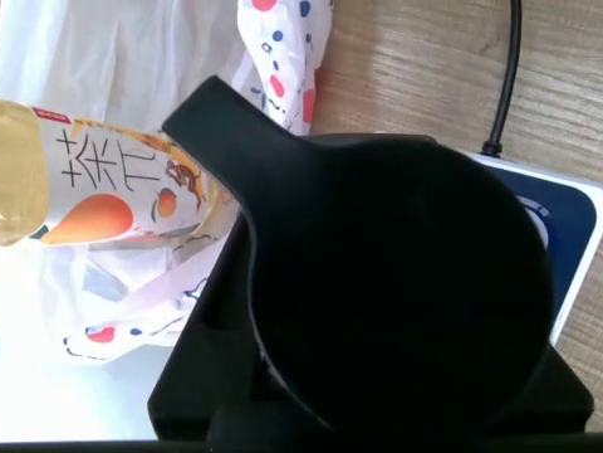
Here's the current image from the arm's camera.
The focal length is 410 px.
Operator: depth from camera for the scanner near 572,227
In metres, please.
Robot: It's roughly 0.148 metres from the lens.
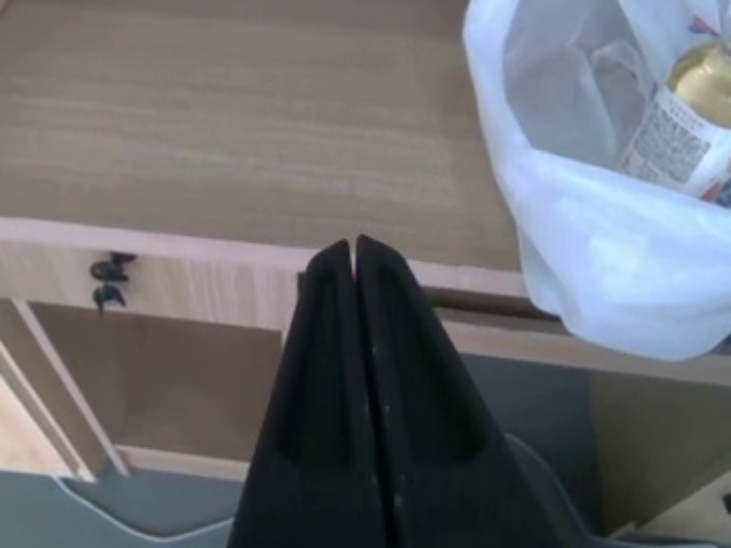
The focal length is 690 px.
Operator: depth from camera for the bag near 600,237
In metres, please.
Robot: It's roughly 0.467 metres from the lens.
